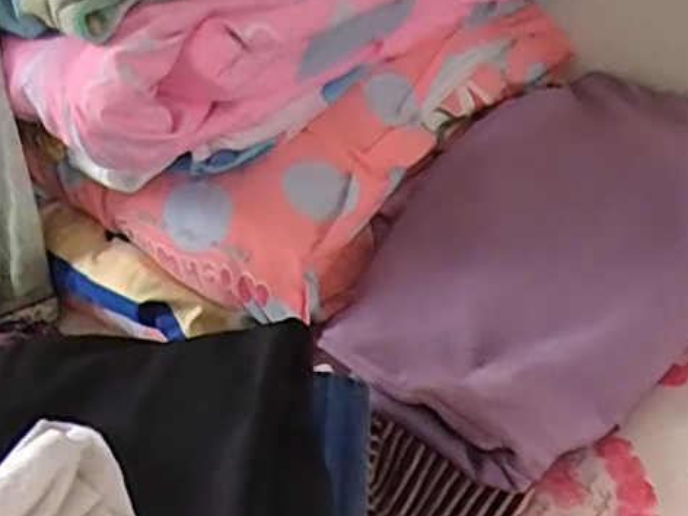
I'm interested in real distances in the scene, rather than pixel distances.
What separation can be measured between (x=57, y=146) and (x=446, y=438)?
0.363 meters

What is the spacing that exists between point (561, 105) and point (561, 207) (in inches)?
5.35

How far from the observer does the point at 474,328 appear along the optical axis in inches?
25.30

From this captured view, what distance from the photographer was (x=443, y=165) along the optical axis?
2.463ft

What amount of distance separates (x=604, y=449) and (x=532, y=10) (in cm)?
46.7

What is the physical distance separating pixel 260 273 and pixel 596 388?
0.861ft

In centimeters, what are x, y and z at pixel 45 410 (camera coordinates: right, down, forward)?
(-17.3, 8.8, 50.5)

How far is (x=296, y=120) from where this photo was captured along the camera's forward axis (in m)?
0.685

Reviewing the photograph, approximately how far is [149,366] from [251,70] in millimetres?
221

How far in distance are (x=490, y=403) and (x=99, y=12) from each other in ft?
1.192

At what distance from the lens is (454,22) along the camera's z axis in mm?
796

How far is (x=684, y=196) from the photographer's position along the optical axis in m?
0.690

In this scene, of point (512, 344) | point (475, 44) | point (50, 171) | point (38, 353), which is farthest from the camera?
point (475, 44)

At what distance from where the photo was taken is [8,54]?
1.982ft

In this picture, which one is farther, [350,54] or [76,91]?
[350,54]

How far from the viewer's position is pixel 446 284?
26.23 inches

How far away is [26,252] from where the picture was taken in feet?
2.326

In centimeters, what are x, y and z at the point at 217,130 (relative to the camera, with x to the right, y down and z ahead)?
(-9.3, -9.4, 63.5)

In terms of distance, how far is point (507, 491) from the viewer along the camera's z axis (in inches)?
22.07

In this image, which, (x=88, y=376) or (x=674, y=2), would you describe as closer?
(x=88, y=376)

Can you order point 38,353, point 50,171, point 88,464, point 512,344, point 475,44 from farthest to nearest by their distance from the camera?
point 475,44 > point 50,171 > point 512,344 > point 38,353 > point 88,464

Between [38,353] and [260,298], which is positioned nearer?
[38,353]

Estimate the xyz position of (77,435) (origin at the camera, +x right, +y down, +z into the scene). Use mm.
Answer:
(-154, 103, 504)
